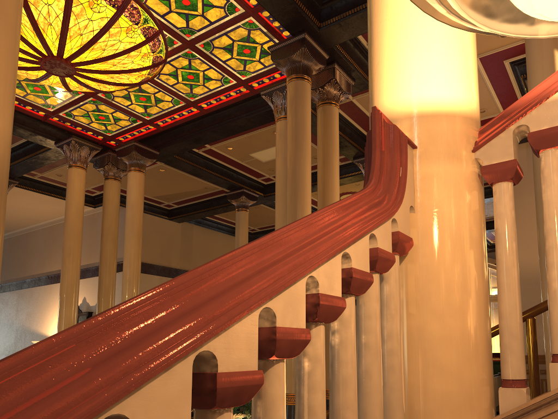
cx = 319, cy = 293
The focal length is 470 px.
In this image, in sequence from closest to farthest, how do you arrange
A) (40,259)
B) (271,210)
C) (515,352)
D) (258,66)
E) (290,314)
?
(290,314), (515,352), (258,66), (271,210), (40,259)

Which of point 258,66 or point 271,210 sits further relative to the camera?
point 271,210

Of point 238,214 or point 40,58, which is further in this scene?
point 238,214

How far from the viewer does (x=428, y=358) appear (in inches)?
50.5

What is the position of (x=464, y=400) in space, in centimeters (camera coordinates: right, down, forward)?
(40, 28, 127)

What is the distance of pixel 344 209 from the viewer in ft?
3.46

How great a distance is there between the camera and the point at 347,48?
7215 millimetres

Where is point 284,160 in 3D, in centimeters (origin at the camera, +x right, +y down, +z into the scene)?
(-56, -220, 783)

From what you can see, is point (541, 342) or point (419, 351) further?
point (541, 342)

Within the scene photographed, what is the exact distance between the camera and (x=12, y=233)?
18156mm

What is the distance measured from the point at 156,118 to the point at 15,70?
6.40 meters

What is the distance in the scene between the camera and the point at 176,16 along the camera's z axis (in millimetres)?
6667

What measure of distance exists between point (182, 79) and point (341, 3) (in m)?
3.24

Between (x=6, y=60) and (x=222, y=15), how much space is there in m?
4.11

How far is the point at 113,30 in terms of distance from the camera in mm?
6420

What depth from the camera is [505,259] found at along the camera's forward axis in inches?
52.4

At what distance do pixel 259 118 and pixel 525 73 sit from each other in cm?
470

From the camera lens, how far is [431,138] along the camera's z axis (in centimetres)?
136

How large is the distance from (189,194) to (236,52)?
23.2 ft

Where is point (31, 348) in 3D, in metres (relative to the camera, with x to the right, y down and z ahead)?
(-0.29, 0.06, 0.48)

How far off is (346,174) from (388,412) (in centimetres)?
1139

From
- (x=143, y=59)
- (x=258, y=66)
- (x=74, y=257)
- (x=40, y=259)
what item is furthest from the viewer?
(x=40, y=259)

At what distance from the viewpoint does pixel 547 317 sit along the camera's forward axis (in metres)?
5.04
